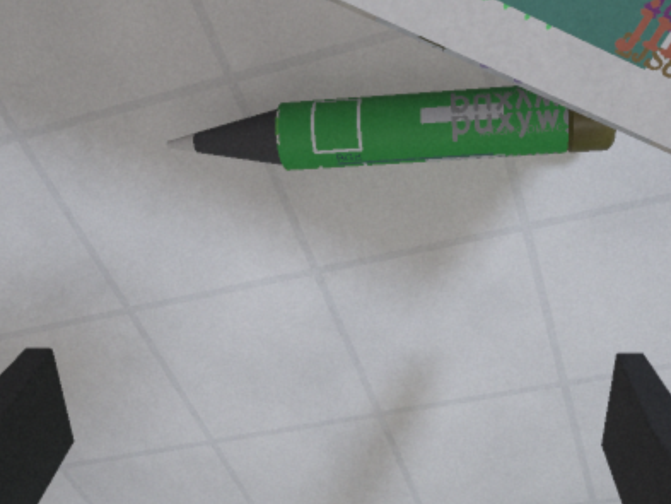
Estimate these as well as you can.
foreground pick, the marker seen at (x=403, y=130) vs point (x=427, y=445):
The marker seen at (x=403, y=130)
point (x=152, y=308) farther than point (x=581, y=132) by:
6.3 centimetres
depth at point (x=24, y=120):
17.7 centimetres
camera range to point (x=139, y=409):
23.2 centimetres
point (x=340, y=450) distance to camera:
23.2 centimetres
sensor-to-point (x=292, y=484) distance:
24.5 centimetres
